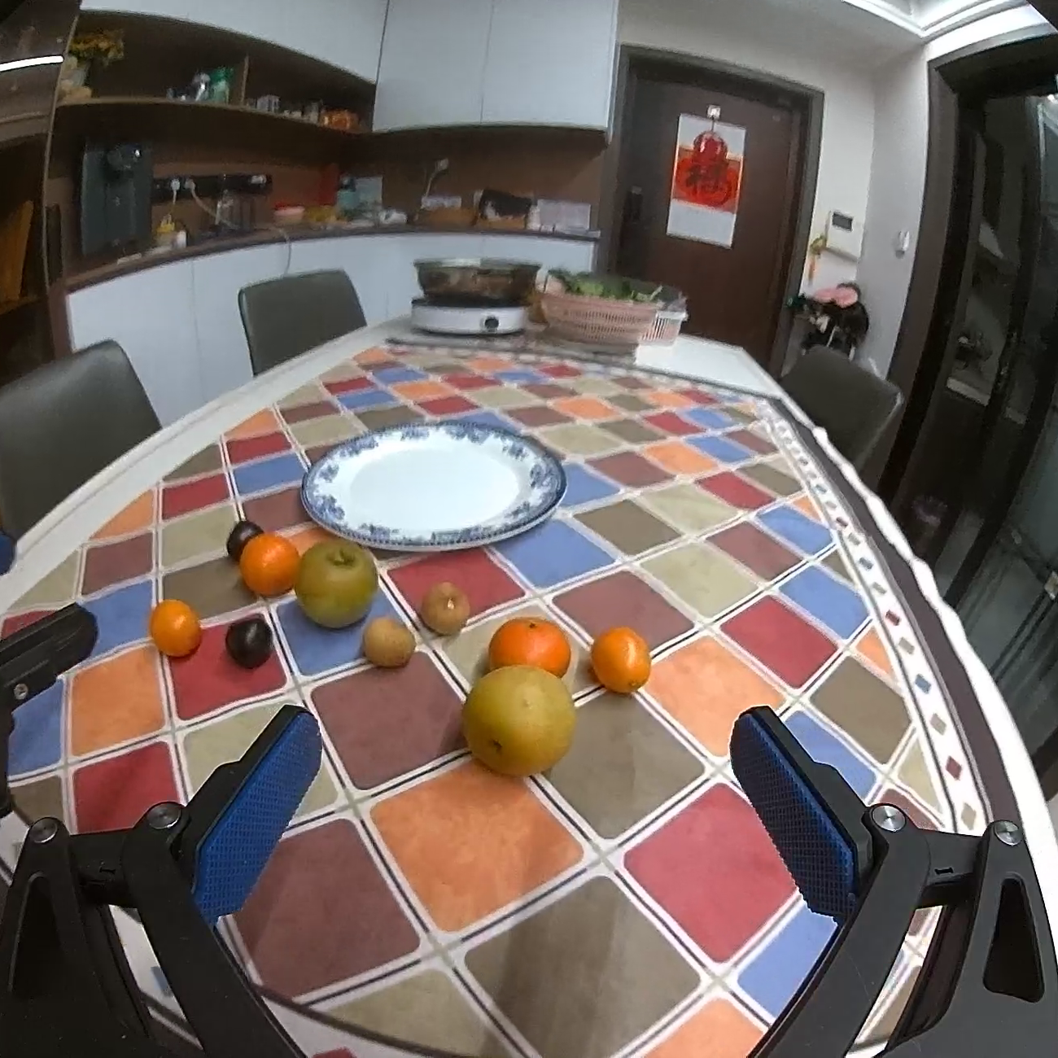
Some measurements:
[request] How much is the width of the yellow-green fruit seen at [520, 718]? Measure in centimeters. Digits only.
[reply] 4.8
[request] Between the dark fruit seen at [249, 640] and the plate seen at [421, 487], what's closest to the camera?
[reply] dark fruit
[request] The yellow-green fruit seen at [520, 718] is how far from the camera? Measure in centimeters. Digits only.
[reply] 19.2
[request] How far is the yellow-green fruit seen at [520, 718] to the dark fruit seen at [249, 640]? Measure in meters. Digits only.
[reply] 0.153
